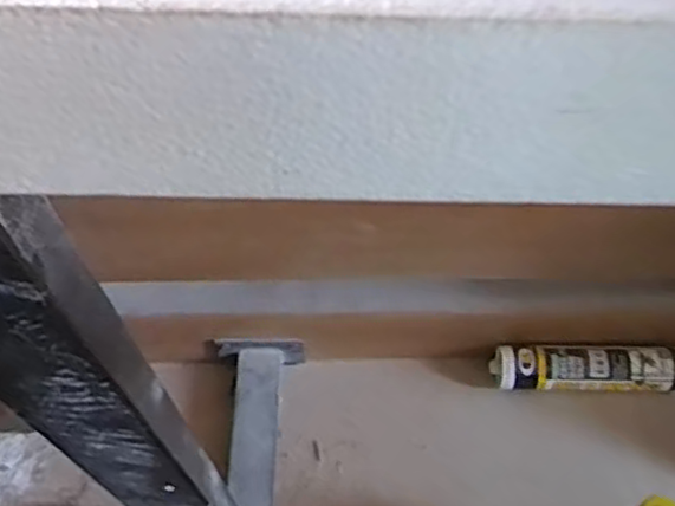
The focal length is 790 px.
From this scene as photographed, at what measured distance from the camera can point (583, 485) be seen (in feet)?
2.316

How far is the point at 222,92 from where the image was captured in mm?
87

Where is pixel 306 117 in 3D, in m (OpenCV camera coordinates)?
(-0.003, -0.015, 0.090)

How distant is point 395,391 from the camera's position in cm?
88.0

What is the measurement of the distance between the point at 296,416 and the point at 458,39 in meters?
0.818

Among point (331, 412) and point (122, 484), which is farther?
point (331, 412)

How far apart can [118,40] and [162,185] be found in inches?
0.84

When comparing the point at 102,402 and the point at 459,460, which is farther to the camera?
the point at 459,460

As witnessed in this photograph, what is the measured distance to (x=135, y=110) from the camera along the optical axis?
0.090 meters

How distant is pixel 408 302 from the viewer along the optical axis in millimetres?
819

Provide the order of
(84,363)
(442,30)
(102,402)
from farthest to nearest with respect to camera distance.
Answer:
(102,402), (84,363), (442,30)

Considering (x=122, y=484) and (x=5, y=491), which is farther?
(x=5, y=491)

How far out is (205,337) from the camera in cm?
85.4

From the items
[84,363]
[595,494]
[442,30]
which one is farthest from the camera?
[595,494]

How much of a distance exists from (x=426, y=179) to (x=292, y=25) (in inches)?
1.07

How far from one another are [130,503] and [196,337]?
40.9cm

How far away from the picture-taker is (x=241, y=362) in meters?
0.869

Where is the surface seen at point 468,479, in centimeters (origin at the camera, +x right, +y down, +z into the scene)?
(14.0, 24.1, 84.4)

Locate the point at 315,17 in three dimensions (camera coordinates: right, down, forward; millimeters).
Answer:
(-2, -24, 80)

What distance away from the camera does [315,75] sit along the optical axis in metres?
0.085

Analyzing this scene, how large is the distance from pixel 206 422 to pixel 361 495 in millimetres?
188

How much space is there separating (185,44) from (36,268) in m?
0.151

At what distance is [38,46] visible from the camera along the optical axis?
83 mm
